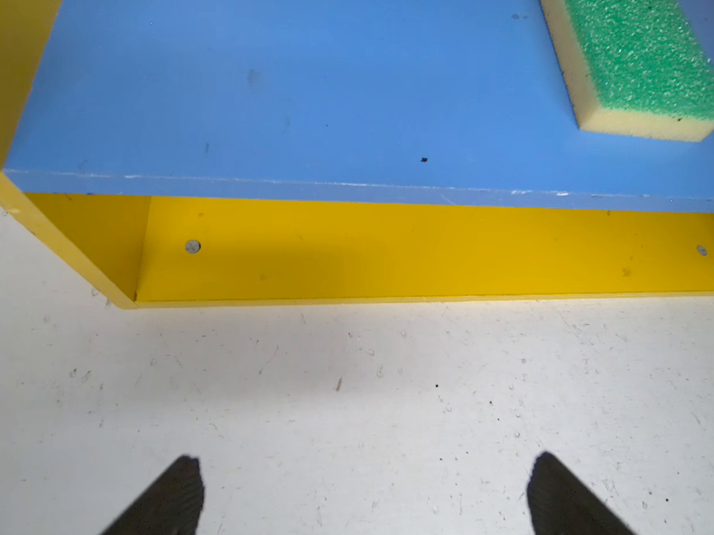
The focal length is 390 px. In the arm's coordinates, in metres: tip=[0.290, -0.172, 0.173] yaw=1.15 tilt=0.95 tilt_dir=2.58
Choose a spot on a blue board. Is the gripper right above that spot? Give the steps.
Blue board: pixel (285, 53)
Spot straight below the gripper: (307, 466)
Offset right in the picture ≈ -0.029 m
Offset up in the picture ≈ 0.153 m
Picture right, in the arm's axes = (cos(yaw), sin(yaw)) = (cos(1.15), sin(1.15)) = (0.408, 0.913)
Picture up, in the arm's axes = (-sin(yaw), cos(yaw)) = (-0.913, 0.408)
Move = offset right × picture right + offset up × picture up = -0.029 × (0.408, 0.913) + 0.153 × (-0.913, 0.408) = (-0.152, 0.036) m
Goal = tip + move = (0.290, -0.172) + (-0.152, 0.036) = (0.138, -0.136) m
Length of the move = √((-0.152)² + 0.036²) = 0.156 m
Lined up (within 0.02 m)? 0.156 ≥ 0.02, so no
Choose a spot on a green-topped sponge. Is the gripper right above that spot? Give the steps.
Green-topped sponge: pixel (639, 72)
Spot straight below the gripper: (307, 466)
Offset right in the picture ≈ 0.132 m
Offset up in the picture ≈ 0.152 m
Picture right, in the arm's axes = (cos(yaw), sin(yaw)) = (cos(1.15), sin(1.15)) = (0.408, 0.913)
Picture up, in the arm's axes = (-sin(yaw), cos(yaw)) = (-0.913, 0.408)
Move = offset right × picture right + offset up × picture up = 0.132 × (0.408, 0.913) + 0.152 × (-0.913, 0.408) = (-0.085, 0.183) m
Goal = tip + move = (0.290, -0.172) + (-0.085, 0.183) = (0.205, 0.011) m
Length of the move = √((-0.085)² + 0.183²) = 0.202 m
Lined up (within 0.02 m)? 0.202 ≥ 0.02, so no
